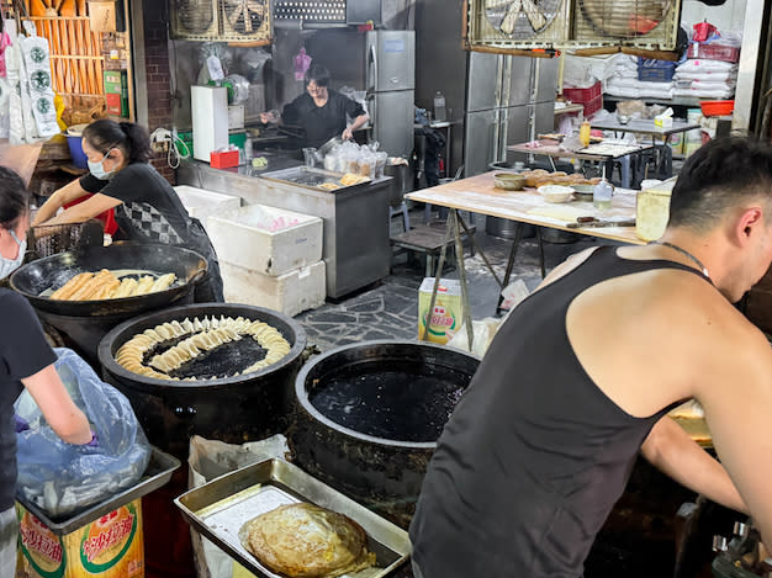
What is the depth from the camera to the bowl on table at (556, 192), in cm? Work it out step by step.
Opposite edges: (537, 191), (574, 194)
True size across the view: about 33.3 cm
Apparent size = sqrt((574 - 537)^2 + (194 - 191)^2) = 37 px
Focal length: about 710 px
Depth = focal length * true size / apparent size = 710 * 33.3 / 37 = 639.0 cm
